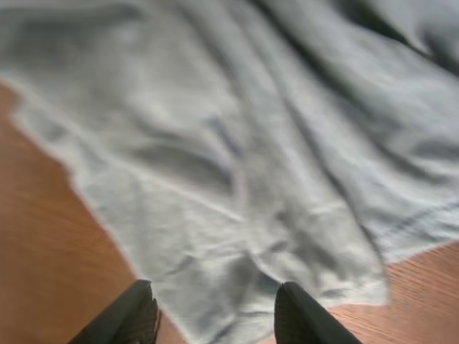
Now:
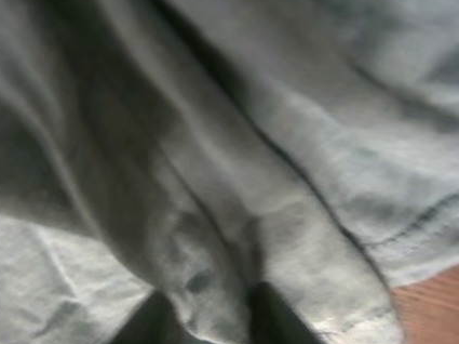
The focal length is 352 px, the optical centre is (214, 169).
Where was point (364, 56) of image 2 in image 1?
[381, 139]
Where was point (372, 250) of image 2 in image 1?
[375, 239]
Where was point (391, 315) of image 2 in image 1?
[384, 279]
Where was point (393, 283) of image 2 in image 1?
[385, 261]
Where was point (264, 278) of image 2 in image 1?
[315, 249]
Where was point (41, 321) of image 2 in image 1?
[173, 265]
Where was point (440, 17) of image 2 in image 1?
[419, 122]
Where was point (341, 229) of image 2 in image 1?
[360, 225]
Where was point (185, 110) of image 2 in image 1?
[285, 152]
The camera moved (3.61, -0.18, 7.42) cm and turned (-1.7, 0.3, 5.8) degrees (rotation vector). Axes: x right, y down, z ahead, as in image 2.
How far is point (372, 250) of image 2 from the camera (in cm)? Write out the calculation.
Same point in image 1: (375, 239)
Lens distortion: small
Corrected for the turn = (375, 239) rotated by (1.7, -0.3, -5.8) degrees = (378, 212)
Parallax in y = 212 - 250 = -38 px
Pixels from centre = 212 - 169 = 43 px
Depth = (focal length × move down - pixels from centre × move ahead) / parallax = (352 × (-0.18) - 43 × 7.42) / (-38) = (-63.36 - 319.06) / (-38) = -382.42 / (-38) = 10.1 cm
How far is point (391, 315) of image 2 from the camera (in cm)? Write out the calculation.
Same point in image 1: (384, 279)
Lens distortion: small
Corrected for the turn = (384, 279) rotated by (1.7, -0.3, -5.8) degrees = (390, 250)
Parallax in y = 250 - 315 = -65 px
Pixels from centre = 250 - 169 = 81 px
Depth = (focal length × move down - pixels from centre × move ahead) / parallax = (352 × (-0.18) - 81 × 7.42) / (-65) = (-63.36 - 601.02) / (-65) = -664.38 / (-65) = 10.2 cm
